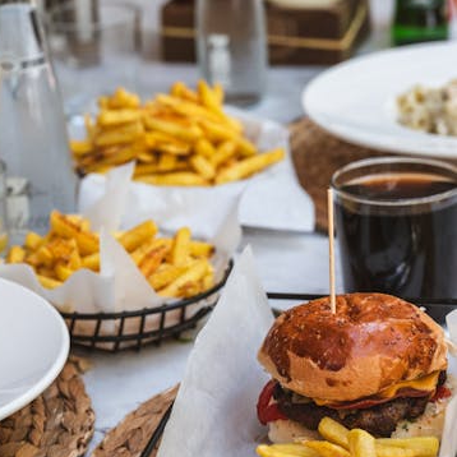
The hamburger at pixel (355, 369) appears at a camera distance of 1.442 meters.
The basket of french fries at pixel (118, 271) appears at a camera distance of 1.697 meters.
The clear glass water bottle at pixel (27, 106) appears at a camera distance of 1.937 meters.
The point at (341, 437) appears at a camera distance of 1.444 meters.
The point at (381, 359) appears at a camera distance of 1.443 meters.
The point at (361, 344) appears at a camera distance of 1.451 meters.
